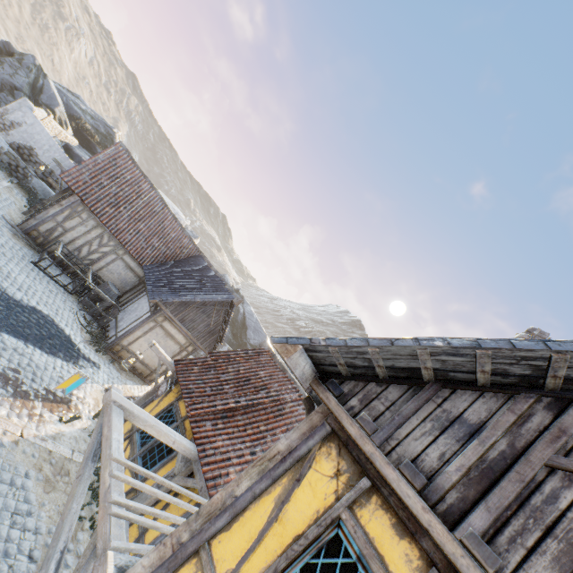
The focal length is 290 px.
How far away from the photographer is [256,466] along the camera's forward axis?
3.46 meters

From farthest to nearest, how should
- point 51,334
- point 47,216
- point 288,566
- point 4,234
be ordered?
point 47,216, point 4,234, point 51,334, point 288,566

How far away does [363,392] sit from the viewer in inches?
130

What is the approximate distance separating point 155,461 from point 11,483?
2905mm

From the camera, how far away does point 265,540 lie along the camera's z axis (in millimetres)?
2873

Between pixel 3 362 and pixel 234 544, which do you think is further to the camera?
pixel 3 362

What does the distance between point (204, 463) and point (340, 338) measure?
5588mm

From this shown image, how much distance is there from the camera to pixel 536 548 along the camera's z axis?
1996mm

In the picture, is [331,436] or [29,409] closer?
[331,436]

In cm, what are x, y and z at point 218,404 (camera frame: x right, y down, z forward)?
(-200, 344, 838)

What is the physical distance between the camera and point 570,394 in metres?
2.50

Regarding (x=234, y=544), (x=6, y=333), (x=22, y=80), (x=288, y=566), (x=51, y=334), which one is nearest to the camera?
(x=288, y=566)

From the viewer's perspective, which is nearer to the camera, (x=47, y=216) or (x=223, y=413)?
(x=223, y=413)

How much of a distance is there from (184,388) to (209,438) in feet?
6.35

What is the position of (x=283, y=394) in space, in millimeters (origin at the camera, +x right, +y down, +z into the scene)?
(-104, 3583, 9516)

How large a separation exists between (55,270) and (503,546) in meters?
16.7

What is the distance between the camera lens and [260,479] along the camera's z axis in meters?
3.28

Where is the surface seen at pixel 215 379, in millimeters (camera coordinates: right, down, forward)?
(-2385, 3106, 9602)

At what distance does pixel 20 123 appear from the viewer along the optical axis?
53.3ft

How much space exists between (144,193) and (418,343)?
1766 cm

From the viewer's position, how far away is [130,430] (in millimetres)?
8922

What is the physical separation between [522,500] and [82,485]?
18.3ft

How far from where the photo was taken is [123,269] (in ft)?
50.8
